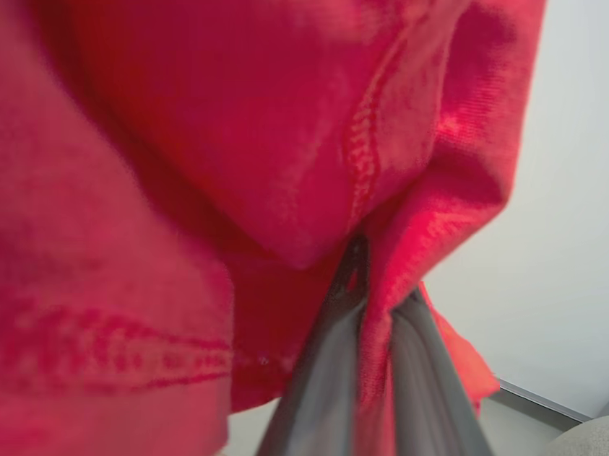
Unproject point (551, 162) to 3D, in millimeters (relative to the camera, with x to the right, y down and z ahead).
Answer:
(363, -96, 465)

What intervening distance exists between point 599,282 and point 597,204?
0.132 meters

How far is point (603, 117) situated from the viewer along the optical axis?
41.2cm

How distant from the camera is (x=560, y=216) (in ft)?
1.593

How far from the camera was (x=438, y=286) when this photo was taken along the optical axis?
2.072ft

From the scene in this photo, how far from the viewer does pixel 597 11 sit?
0.371m

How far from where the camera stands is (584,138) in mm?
433

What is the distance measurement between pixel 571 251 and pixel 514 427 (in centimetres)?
38.4

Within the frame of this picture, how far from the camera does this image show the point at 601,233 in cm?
46.5

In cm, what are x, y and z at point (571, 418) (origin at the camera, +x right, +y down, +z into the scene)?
(50.5, 36.6, 59.9)

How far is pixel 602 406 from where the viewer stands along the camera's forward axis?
559mm

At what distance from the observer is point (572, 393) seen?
22.79 inches

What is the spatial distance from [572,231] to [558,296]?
11.9 cm

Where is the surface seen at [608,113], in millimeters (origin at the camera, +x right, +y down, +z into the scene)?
(410, -155, 408)

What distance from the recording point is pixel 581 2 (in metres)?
0.376
